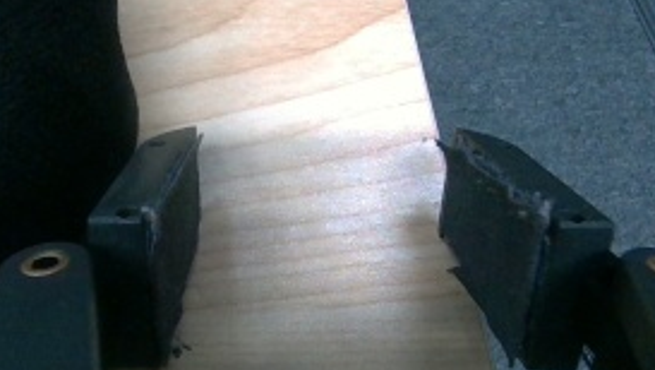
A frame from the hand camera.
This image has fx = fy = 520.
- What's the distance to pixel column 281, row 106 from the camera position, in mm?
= 132
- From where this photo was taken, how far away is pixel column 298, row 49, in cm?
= 14.0
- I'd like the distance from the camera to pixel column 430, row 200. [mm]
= 124
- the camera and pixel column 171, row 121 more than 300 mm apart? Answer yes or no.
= no
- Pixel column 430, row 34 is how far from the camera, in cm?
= 89.4
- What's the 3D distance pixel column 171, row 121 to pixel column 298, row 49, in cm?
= 4.0
